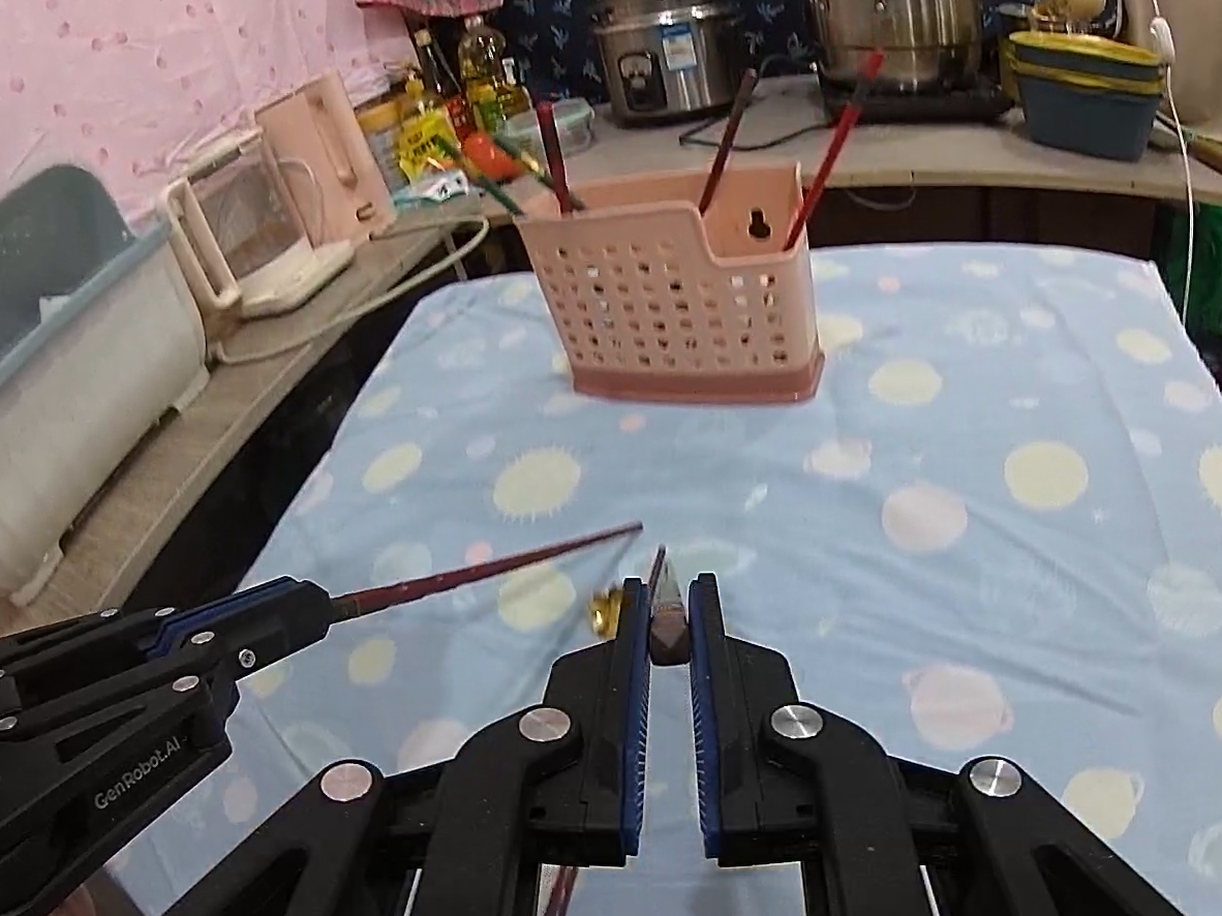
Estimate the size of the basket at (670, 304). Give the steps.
Actual span ≈ 16.0 cm
Opposite edges: (654, 174), (685, 403)
Span in pixels = √((685 − 654)² + (403 − 174)²) = 231 px
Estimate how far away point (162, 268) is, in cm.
46.1
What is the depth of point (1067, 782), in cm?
19.8
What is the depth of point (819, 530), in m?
0.33
